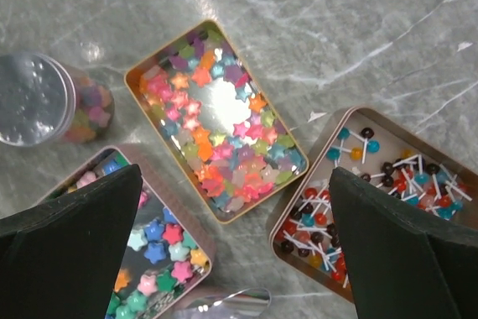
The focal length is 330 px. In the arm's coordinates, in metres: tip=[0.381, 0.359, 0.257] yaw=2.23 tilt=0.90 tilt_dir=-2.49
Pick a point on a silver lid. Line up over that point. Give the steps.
Silver lid: at (21, 101)
Going straight down, the gripper lands at: (240, 155)
Offset right in the picture: about -0.190 m
Offset up in the picture: about 0.050 m
Picture right, in the arm's axes = (cos(yaw), sin(yaw)) = (cos(2.23), sin(2.23)) = (-0.612, 0.790)
Picture up, in the arm's axes = (-sin(yaw), cos(yaw)) = (-0.790, -0.612)
Move = offset right * picture right + offset up * picture up = -0.190 * (-0.612, 0.790) + 0.050 * (-0.790, -0.612) = (0.077, -0.181) m
Target = tip + move = (0.381, 0.359) + (0.077, -0.181) = (0.458, 0.178) m
Length of the move = sqrt(0.077^2 + (-0.181)^2) = 0.197 m
Already lined up (within 0.02 m)? 0.197 >= 0.02, so no
